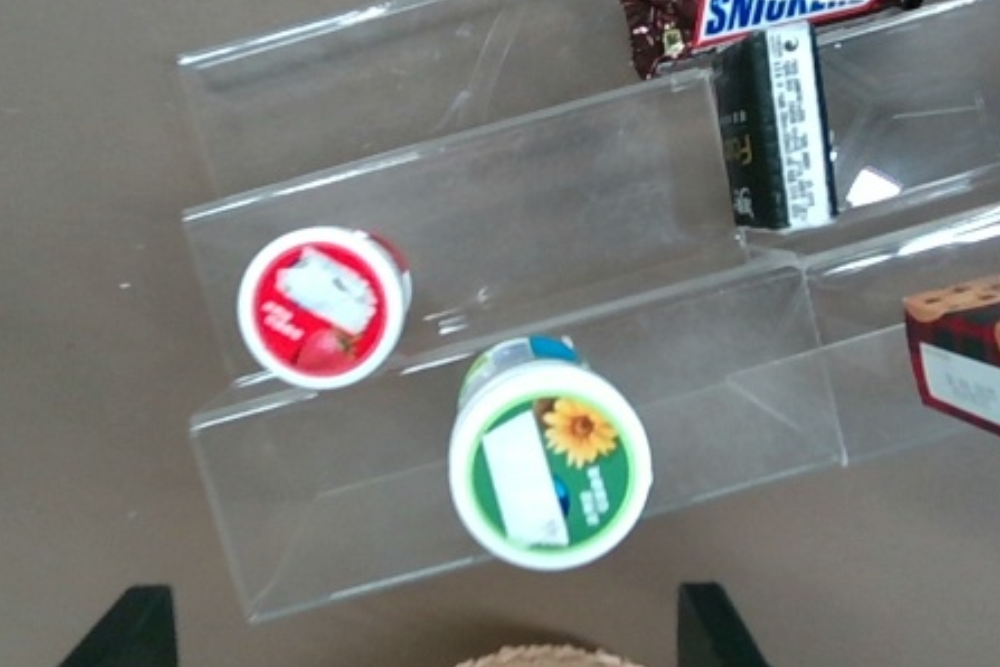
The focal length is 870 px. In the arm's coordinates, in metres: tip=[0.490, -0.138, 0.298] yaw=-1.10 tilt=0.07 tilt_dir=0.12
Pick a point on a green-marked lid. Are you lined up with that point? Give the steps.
Green-marked lid: pixel (546, 451)
Spot straight below the gripper: (443, 477)
Gap right in the image ~ 0.028 m
Gap up in the image ~ 0.006 m
Image right, in the arm's axes = (cos(yaw), sin(yaw)) = (cos(-1.10), sin(-1.10)) = (0.454, -0.891)
Image up, in the arm's axes = (-sin(yaw), cos(yaw)) = (0.891, 0.454)
Move = gap right * image right + gap up * image up = 0.028 * (0.454, -0.891) + 0.006 * (0.891, 0.454) = (0.018, -0.022) m
Target = tip + move = (0.490, -0.138) + (0.018, -0.022) = (0.508, -0.160) m
Length of the move = sqrt(0.018**2 + (-0.022)**2) = 0.028 m
Lined up (within 0.02 m)? 0.028 >= 0.02, so no
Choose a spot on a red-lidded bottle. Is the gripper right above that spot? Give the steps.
Red-lidded bottle: pixel (323, 307)
Spot straight below the gripper: (443, 477)
Gap right in the image ~ -0.040 m
Gap up in the image ~ 0.042 m
Image right, in the arm's axes = (cos(yaw), sin(yaw)) = (cos(-1.10), sin(-1.10)) = (0.454, -0.891)
Image up, in the arm's axes = (-sin(yaw), cos(yaw)) = (0.891, 0.454)
Move = gap right * image right + gap up * image up = -0.040 * (0.454, -0.891) + 0.042 * (0.891, 0.454) = (0.019, 0.055) m
Target = tip + move = (0.490, -0.138) + (0.019, 0.055) = (0.509, -0.083) m
Length of the move = sqrt(0.019**2 + 0.055**2) = 0.058 m
Lined up (within 0.02 m)? 0.058 >= 0.02, so no
